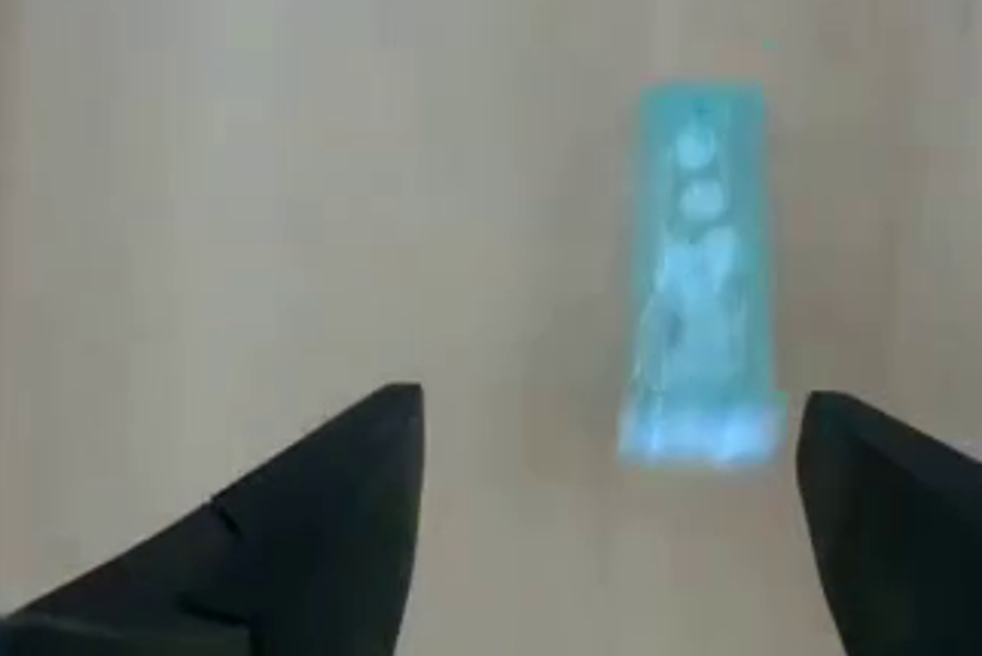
distance camera the small blue-green bottle
(in centimetres) Round it. Return JSON.

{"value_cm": 18}

Along its longest axis, how long is the small blue-green bottle? (in centimetres) Round it. Return JSON.

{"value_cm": 7}

Can you tell whether the small blue-green bottle is broader than 4 cm? Return JSON.

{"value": false}

